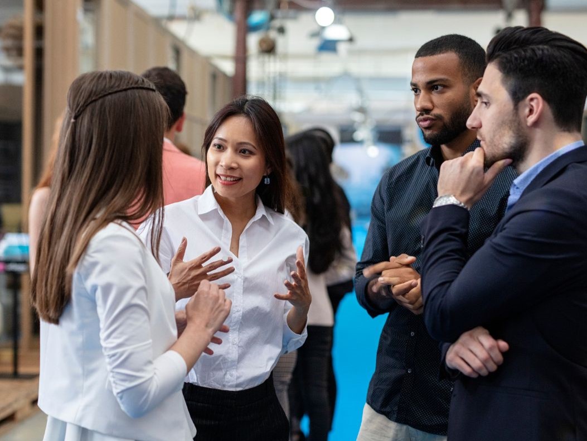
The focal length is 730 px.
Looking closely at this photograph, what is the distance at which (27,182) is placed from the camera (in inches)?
240

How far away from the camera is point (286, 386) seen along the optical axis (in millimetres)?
2993

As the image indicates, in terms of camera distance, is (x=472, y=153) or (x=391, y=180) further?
(x=391, y=180)

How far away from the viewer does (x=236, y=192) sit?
205cm

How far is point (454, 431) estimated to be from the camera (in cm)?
149

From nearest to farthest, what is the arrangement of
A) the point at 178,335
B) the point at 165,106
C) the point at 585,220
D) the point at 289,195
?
the point at 585,220 < the point at 165,106 < the point at 178,335 < the point at 289,195

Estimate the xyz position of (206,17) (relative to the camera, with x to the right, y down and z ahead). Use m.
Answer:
(-1.65, -3.84, 13.95)

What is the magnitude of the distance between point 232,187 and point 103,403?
0.78 metres

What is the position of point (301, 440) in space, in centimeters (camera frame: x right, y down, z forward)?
(4, 118, 392)

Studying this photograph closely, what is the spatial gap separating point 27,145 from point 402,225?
4.78 meters

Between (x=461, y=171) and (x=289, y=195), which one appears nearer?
(x=461, y=171)

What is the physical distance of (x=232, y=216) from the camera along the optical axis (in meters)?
2.10

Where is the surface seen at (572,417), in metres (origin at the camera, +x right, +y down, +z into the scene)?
(0.52, 0.37, 1.37)

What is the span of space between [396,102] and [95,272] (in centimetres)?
2129

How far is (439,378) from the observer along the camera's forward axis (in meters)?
1.67

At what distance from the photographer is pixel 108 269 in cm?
135

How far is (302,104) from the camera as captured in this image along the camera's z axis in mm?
21951

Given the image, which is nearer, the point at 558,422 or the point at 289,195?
the point at 558,422

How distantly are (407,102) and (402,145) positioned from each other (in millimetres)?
4228

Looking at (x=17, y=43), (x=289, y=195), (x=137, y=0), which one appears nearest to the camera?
(x=289, y=195)

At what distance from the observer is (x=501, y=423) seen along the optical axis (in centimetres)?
139

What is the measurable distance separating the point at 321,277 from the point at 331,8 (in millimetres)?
5712

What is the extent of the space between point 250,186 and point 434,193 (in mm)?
513
